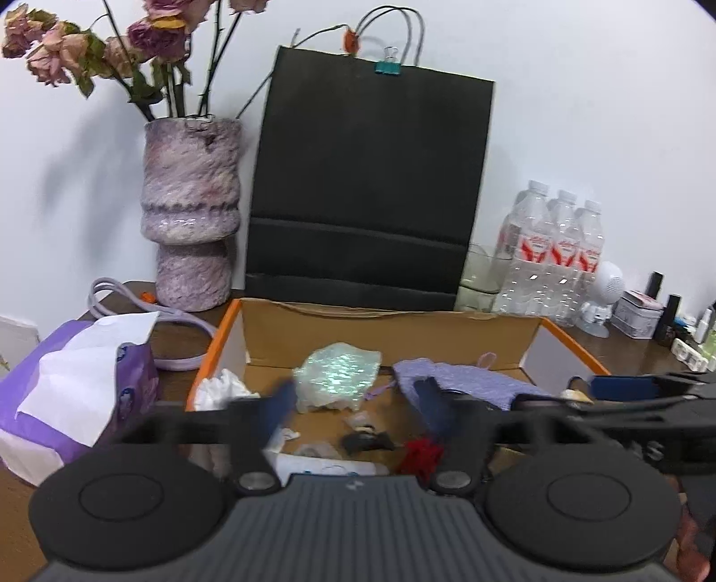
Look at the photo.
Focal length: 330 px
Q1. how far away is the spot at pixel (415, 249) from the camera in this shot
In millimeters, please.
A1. approx. 376 mm

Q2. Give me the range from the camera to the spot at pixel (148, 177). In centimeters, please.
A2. approx. 31.7 cm

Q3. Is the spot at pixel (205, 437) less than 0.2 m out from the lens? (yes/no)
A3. yes

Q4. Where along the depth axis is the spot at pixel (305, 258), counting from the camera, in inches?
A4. approx. 14.7 in

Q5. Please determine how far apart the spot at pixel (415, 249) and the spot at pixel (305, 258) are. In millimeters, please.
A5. approx. 125 mm

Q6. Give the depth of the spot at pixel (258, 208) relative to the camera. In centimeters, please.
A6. approx. 34.3 cm

